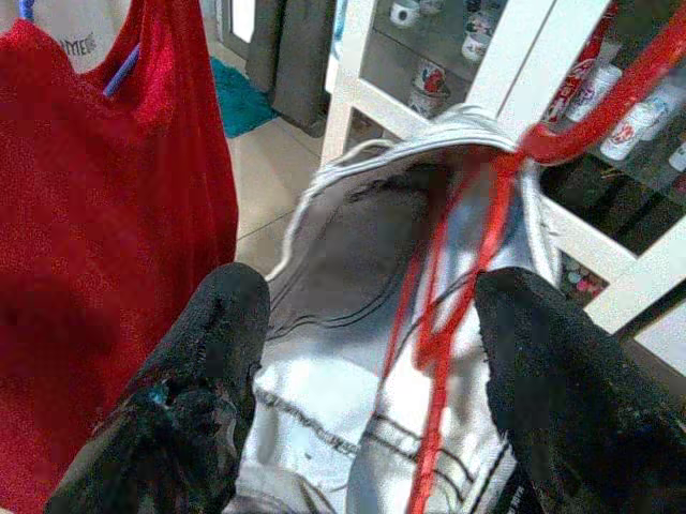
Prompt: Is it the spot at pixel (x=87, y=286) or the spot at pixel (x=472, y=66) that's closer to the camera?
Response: spot at pixel (x=87, y=286)

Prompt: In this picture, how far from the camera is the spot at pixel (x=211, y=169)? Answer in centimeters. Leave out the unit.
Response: 43.6

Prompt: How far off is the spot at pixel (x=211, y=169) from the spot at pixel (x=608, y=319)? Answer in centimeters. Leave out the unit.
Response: 69.9

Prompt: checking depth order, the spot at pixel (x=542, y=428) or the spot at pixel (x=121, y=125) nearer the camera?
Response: spot at pixel (x=542, y=428)

